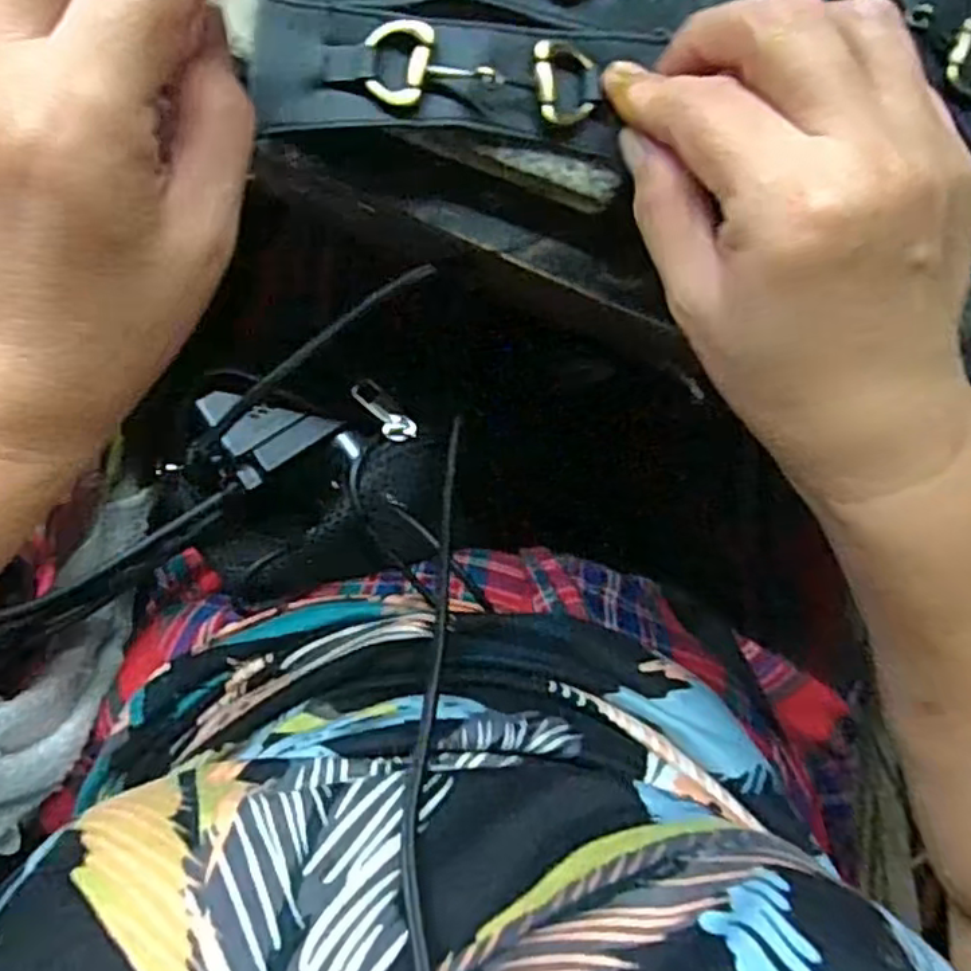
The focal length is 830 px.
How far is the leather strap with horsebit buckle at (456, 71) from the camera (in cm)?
24.4
